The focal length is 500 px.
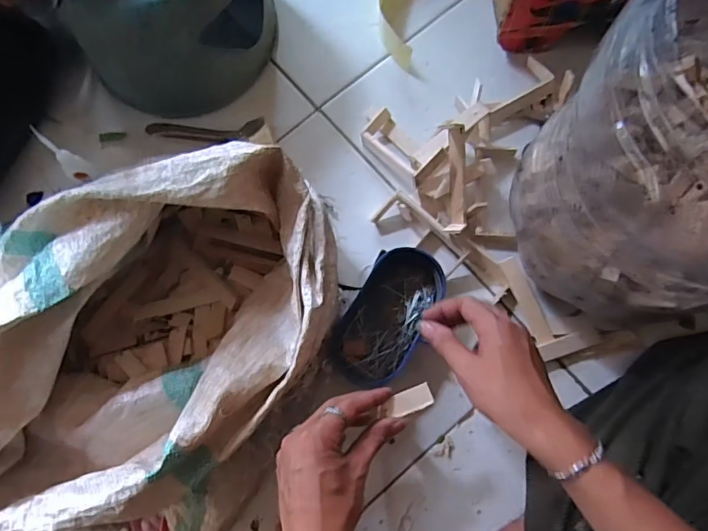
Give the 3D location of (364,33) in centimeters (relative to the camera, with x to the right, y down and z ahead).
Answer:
(1.3, -30.8, 69.2)

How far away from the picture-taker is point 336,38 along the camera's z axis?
27.04 inches

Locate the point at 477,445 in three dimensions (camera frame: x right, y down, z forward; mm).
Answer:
(135, 198, 543)

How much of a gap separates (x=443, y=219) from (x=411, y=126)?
0.425 feet

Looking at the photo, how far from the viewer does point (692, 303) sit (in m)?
0.454

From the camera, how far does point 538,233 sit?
1.635ft

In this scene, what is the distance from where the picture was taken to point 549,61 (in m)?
0.685

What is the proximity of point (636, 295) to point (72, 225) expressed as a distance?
20.62 inches

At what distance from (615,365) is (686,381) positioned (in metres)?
0.094

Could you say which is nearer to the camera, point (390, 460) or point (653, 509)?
point (653, 509)

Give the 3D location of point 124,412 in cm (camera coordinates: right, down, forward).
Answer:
(-22.3, 14.3, 47.3)

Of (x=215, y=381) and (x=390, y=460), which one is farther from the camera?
(x=390, y=460)

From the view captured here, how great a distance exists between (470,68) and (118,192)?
0.457m

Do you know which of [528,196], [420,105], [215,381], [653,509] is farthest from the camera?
[420,105]

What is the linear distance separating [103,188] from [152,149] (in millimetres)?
231

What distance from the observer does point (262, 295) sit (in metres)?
0.527

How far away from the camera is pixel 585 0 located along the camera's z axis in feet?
1.933

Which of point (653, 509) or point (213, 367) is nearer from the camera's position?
point (653, 509)

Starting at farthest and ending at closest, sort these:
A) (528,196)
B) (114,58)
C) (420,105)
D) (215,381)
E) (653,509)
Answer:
(420,105) > (114,58) > (528,196) > (215,381) > (653,509)

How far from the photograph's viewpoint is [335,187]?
0.619 m

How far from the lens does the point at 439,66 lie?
2.147 ft

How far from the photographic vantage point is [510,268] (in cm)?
56.9

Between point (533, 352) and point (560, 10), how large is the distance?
0.436m
